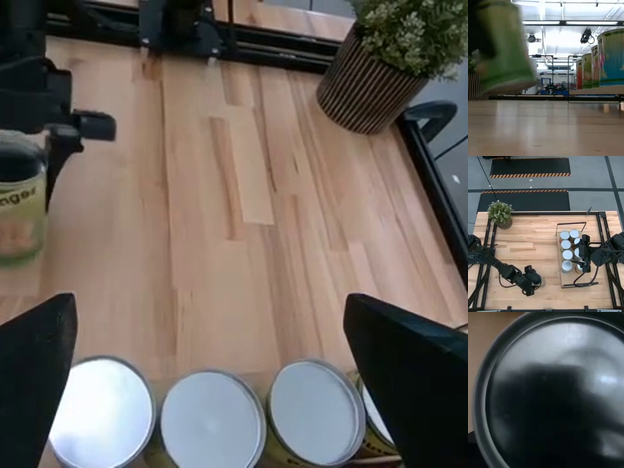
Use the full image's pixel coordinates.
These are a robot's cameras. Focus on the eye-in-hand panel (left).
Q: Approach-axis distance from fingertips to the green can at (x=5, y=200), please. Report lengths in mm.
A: 241
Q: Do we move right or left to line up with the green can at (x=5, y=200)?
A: left
